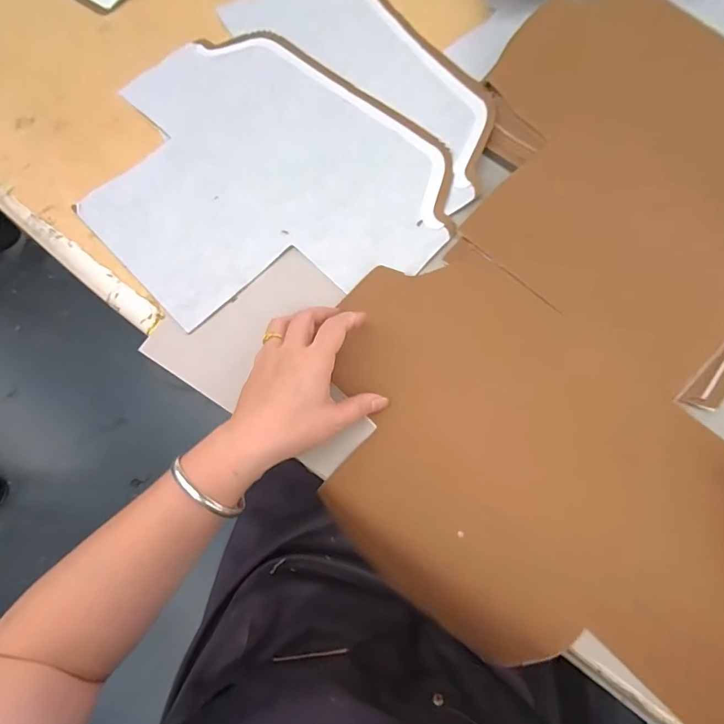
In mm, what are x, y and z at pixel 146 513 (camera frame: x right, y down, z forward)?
(-141, 99, 289)

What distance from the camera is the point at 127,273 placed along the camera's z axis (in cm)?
43.1

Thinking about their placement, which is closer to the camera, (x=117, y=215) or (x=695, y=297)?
(x=695, y=297)

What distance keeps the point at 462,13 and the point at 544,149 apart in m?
0.235

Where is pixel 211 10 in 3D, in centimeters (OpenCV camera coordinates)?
(-18.9, -44.3, 55.6)

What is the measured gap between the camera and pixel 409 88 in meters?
0.478

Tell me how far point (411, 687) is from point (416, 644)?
2.03 inches

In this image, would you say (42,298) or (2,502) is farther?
(42,298)

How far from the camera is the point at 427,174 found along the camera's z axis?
44.3cm

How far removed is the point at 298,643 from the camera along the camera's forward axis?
41.6 centimetres

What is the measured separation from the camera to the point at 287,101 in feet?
1.609

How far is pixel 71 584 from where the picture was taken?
0.898 ft

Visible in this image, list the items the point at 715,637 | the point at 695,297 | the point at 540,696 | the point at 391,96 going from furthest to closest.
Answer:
the point at 391,96
the point at 540,696
the point at 695,297
the point at 715,637

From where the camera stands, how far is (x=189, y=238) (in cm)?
43.8

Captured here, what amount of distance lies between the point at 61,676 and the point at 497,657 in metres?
0.324

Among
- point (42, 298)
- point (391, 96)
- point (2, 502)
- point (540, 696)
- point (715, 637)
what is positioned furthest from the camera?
point (42, 298)

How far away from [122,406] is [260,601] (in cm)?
91.2

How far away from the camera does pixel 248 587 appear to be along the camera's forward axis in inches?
18.17

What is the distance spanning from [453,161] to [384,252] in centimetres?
12.0

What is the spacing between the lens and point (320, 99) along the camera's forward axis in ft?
1.603

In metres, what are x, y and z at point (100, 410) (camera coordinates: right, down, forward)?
(-0.701, 0.131, 1.182)

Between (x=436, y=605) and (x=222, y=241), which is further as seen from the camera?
(x=222, y=241)

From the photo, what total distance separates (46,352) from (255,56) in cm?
111.9
